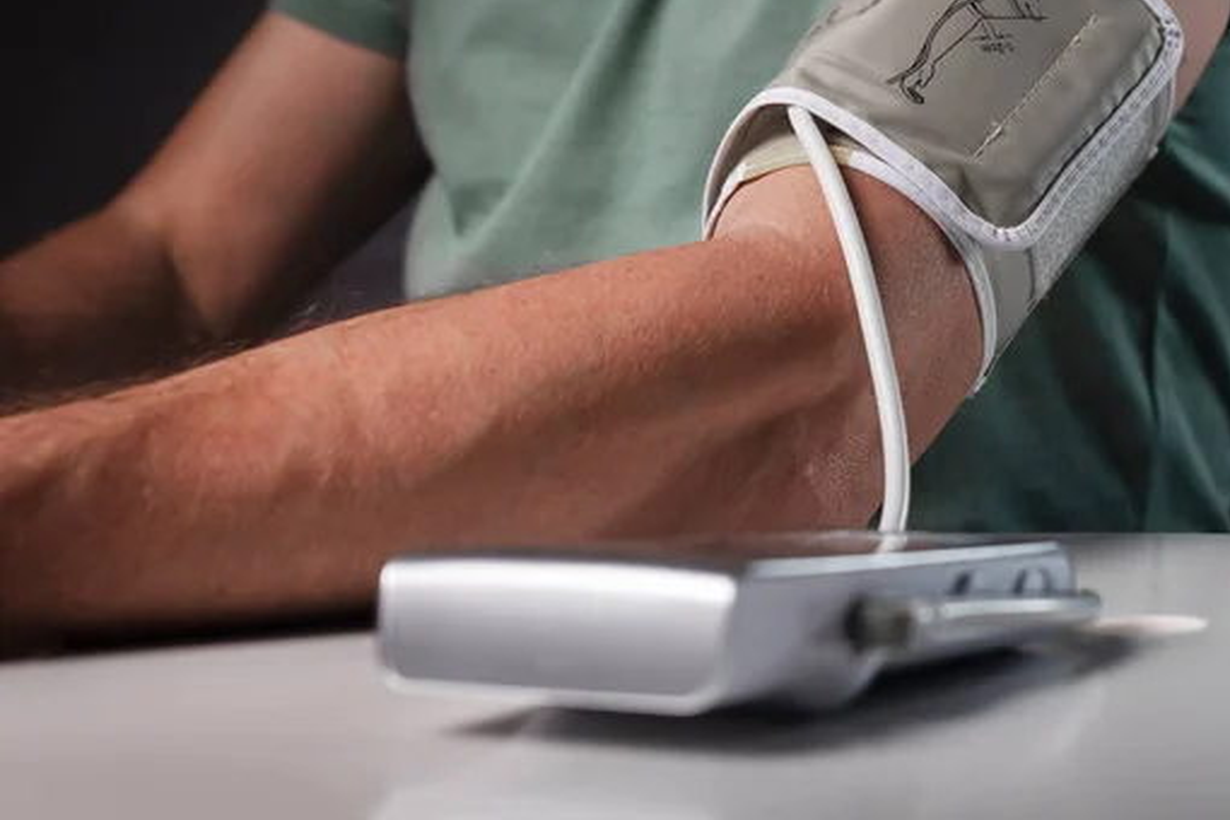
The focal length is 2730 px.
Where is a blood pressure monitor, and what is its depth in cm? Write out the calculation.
Position in the image: (717, 618)
Edges: (379, 633), (1093, 599)
Size in pixels = √((1093 - 379)² + (633 - 599)²) = 715 px
Physical size ≈ 15.0 cm
Distance from the camera = focal length × physical size / size in pixels = 2730 × 15.0 / 715 = 57.3 cm
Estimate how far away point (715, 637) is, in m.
0.547
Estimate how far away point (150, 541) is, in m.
0.724
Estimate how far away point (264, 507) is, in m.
0.734
